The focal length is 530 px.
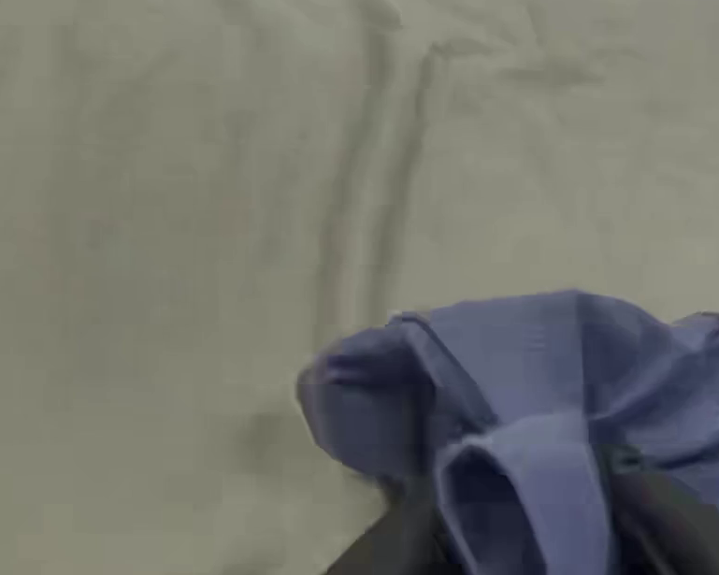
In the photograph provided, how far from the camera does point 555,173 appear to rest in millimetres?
212

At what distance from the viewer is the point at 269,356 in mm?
145

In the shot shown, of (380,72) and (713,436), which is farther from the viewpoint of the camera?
(380,72)

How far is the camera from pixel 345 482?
0.128m

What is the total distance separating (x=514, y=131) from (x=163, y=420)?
0.618 feet

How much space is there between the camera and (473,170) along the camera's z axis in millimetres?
206

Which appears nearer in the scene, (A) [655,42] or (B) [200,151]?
(B) [200,151]

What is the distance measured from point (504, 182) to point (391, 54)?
10.8cm

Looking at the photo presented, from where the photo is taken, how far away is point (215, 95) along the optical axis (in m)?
0.219

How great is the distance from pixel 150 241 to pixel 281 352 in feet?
0.189

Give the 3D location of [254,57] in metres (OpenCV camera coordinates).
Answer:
(-0.056, -0.106, 0.243)

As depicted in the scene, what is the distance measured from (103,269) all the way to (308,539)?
0.317 ft

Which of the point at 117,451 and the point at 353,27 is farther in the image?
the point at 353,27

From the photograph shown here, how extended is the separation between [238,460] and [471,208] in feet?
0.390

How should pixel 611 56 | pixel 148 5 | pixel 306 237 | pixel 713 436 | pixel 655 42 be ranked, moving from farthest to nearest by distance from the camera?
pixel 655 42, pixel 611 56, pixel 148 5, pixel 306 237, pixel 713 436

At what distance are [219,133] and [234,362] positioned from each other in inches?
3.96

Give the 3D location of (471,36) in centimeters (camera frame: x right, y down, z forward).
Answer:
(6.2, -15.2, 29.5)

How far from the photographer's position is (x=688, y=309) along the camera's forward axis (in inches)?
6.60

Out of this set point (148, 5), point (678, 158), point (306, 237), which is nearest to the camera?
point (306, 237)

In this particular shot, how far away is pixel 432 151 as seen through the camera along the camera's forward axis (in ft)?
0.693

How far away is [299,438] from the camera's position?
13.3 centimetres

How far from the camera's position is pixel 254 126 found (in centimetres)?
20.8

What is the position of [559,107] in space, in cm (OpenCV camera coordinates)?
(10.1, -9.4, 25.1)
